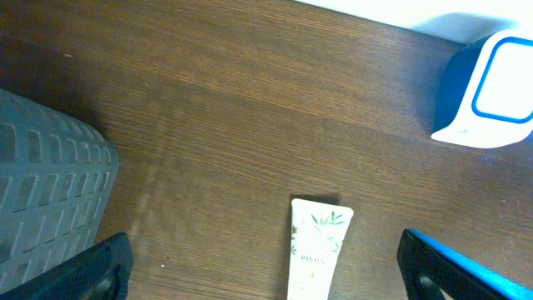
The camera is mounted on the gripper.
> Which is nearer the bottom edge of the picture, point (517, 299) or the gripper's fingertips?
Point (517, 299) is nearer the bottom of the picture than the gripper's fingertips.
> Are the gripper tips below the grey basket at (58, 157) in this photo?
Yes.
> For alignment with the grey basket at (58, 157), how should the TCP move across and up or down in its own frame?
You'd move 168 mm to the left and 27 mm down.
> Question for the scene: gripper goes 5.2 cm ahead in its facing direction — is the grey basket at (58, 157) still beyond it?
yes
